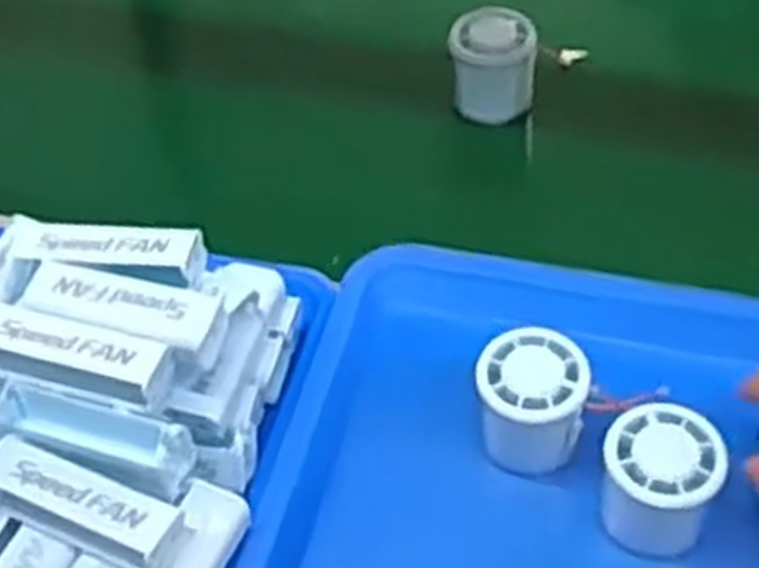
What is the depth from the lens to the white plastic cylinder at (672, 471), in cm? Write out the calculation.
Edge pixels: (664, 401), (664, 560)
True span across the view ~ 8.0 cm
Span in the image = 560 - 401 = 159 px
Focal length ~ 1230 px
Distance from the camera = focal length * true span / span in the image = 1230 * 8.0 / 159 = 61.9 cm
